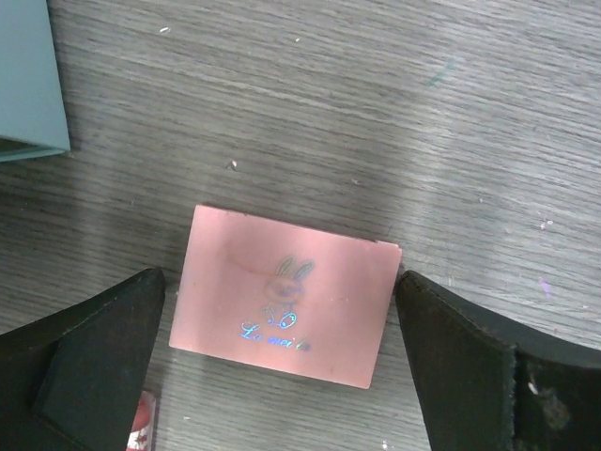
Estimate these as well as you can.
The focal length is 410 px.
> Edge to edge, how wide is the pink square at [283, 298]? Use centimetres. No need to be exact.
5 cm
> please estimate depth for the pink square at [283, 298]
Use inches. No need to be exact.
6 in
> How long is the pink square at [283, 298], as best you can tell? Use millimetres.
73 mm
